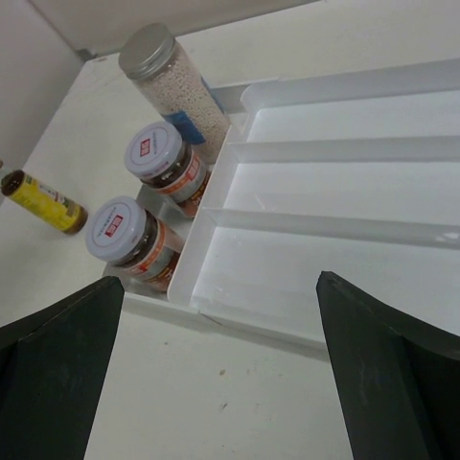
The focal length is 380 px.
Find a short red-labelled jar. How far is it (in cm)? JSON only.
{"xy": [126, 237], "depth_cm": 32.1}
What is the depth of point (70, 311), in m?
0.104
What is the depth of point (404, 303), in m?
0.285
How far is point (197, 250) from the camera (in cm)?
38.0
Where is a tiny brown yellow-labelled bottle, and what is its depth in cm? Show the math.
Position in the image: (26, 191)
Edges: (19, 203), (34, 178)
Span in the image = √((34 - 19)² + (203 - 178)²) = 29 px
Actual span ≈ 3.5 cm
Distance = focal length · actual span / span in the image = 380 · 3.5 / 29 = 45.9 cm
